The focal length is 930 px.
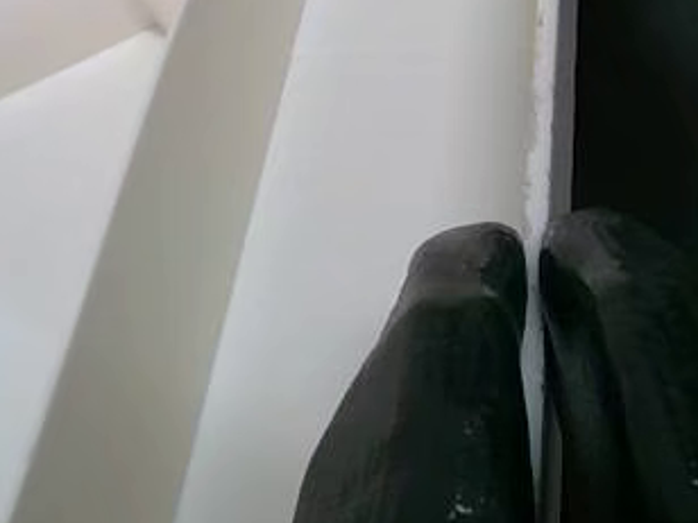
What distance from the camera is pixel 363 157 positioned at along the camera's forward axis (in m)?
0.181

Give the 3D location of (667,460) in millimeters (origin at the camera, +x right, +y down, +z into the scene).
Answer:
(21, 13, 60)

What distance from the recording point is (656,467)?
6.0 cm

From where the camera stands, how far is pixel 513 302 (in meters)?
0.082

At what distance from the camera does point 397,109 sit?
0.185 meters

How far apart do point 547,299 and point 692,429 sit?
1.12 inches

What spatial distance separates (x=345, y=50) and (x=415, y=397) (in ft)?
0.475

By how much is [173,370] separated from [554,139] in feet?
0.240

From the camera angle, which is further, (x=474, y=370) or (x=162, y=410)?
(x=162, y=410)

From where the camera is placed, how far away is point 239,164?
179 mm

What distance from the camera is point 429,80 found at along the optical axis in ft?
0.612

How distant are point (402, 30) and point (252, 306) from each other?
72mm

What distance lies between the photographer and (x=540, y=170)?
0.105 m

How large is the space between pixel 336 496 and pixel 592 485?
1.9cm

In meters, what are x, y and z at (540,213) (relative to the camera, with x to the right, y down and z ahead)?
(0.021, -0.005, 0.100)

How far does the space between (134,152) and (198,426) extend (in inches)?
1.78

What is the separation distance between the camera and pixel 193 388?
6.08 inches

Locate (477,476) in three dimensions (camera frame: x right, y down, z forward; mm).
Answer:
(9, 14, 61)

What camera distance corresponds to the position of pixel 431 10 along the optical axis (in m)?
0.198

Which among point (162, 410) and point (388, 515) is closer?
point (388, 515)
